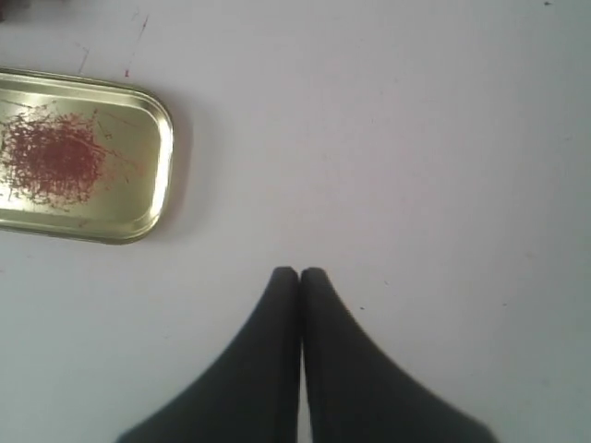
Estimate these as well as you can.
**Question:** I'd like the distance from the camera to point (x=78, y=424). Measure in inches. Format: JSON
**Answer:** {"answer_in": 10.1}

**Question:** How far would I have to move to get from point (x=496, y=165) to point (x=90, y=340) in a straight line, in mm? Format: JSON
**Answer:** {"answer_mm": 252}

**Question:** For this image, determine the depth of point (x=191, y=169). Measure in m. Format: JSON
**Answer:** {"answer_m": 0.261}

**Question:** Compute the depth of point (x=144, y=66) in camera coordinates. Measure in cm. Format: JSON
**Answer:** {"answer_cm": 26.1}

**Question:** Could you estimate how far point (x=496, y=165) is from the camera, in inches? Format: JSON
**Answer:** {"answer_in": 10.4}

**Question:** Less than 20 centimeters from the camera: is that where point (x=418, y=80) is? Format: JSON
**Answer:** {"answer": false}

